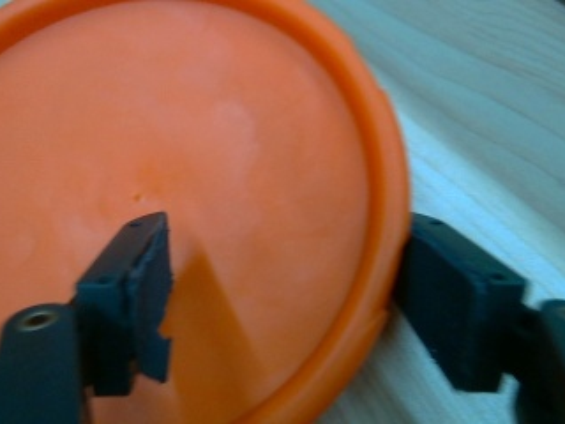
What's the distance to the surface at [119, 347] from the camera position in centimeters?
6.2cm
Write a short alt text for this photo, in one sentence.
Dark gripper fingers on either side of the rim of a round orange object on a pale wood-grain surface.
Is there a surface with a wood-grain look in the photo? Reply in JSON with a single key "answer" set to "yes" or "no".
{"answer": "yes"}
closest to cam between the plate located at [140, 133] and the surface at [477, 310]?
the surface at [477, 310]
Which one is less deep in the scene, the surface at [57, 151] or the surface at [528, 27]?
the surface at [57, 151]
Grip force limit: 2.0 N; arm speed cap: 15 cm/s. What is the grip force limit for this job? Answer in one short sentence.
The grip force limit is 2.0 N.
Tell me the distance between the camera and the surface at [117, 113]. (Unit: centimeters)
11.5cm
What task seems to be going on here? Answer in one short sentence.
The gripper seems to be grasping or releasing a round orange object by its rim.
